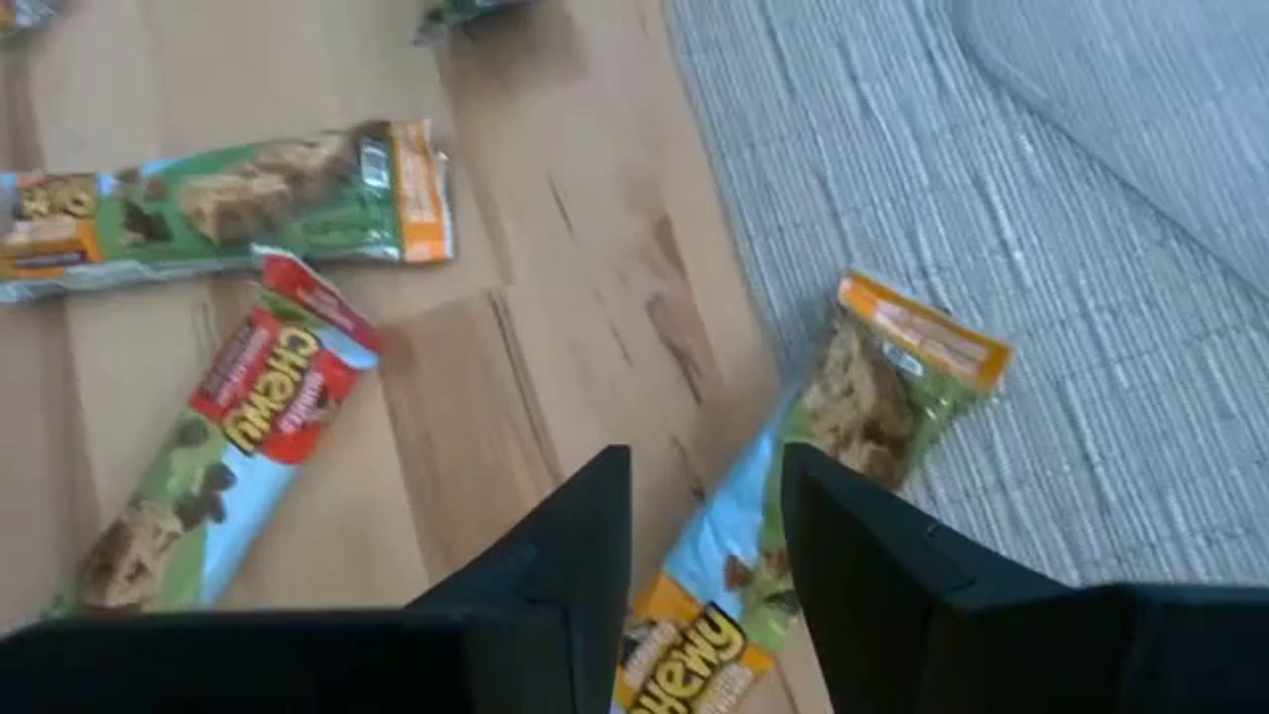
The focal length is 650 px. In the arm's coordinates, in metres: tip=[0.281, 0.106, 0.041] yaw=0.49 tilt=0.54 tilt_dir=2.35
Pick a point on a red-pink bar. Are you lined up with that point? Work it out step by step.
Red-pink bar: at (219, 457)
Spot straight below the gripper: (721, 467)
Gap right in the picture: about -0.123 m
Gap up in the picture: about 0.002 m
Picture right, in the arm's axes = (cos(yaw), sin(yaw)) = (cos(0.49), sin(0.49)) = (0.882, 0.471)
Picture up, in the arm's axes = (-sin(yaw), cos(yaw)) = (-0.471, 0.882)
Move = gap right * picture right + gap up * picture up = -0.123 * (0.882, 0.471) + 0.002 * (-0.471, 0.882) = (-0.109, -0.056) m
Goal = tip + move = (0.281, 0.106) + (-0.109, -0.056) = (0.172, 0.050) m
Length of the move = sqrt((-0.109)^2 + (-0.056)^2) = 0.123 m
Lined up (within 0.02 m)? 0.123 >= 0.02, so no
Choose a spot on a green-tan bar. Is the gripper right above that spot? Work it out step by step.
Green-tan bar: at (219, 199)
Spot straight below the gripper: (721, 467)
Gap right in the picture: about -0.128 m
Gap up in the picture: about 0.068 m
Picture right, in the arm's axes = (cos(yaw), sin(yaw)) = (cos(0.49), sin(0.49)) = (0.882, 0.471)
Picture up, in the arm's axes = (-sin(yaw), cos(yaw)) = (-0.471, 0.882)
Move = gap right * picture right + gap up * picture up = -0.128 * (0.882, 0.471) + 0.068 * (-0.471, 0.882) = (-0.145, 0.000) m
Goal = tip + move = (0.281, 0.106) + (-0.145, 0.000) = (0.136, 0.106) m
Length of the move = sqrt((-0.145)^2 + 0.000^2) = 0.145 m
Lined up (within 0.02 m)? 0.145 >= 0.02, so no
